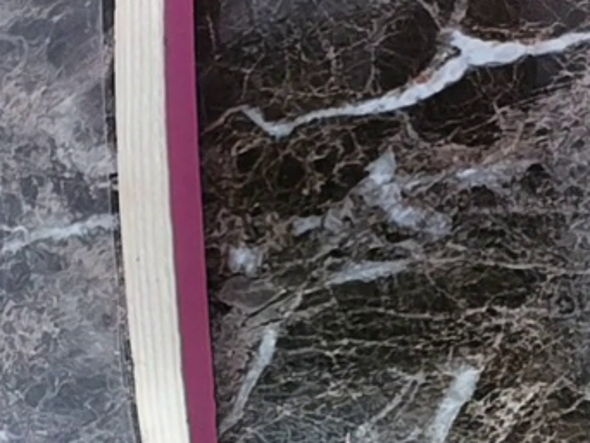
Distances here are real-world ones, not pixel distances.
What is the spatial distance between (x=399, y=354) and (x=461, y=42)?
8.1 cm

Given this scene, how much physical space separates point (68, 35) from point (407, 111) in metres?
0.106

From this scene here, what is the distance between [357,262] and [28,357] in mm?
112

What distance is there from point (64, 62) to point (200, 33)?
0.153 feet

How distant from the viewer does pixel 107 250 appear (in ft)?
0.549

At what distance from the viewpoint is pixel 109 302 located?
0.551 ft

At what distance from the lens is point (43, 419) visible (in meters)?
0.177

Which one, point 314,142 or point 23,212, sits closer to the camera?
point 314,142

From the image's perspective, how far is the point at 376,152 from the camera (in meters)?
0.147

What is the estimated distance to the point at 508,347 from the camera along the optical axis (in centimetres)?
14.0

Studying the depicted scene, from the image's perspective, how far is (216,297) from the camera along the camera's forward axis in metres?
0.159

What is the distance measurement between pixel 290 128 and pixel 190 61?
35mm

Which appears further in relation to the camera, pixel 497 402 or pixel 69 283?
pixel 69 283

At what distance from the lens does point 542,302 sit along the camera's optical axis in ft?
0.453

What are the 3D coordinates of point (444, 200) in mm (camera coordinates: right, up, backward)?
(37, 5, -144)

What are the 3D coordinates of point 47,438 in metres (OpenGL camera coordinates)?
(-0.082, -0.073, -0.177)

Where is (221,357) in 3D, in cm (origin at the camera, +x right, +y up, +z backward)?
(-2.0, -3.8, -16.0)

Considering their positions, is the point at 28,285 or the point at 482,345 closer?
the point at 482,345

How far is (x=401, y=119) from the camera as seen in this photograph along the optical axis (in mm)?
145

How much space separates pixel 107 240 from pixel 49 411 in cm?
6.3

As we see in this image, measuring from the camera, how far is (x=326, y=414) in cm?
15.3
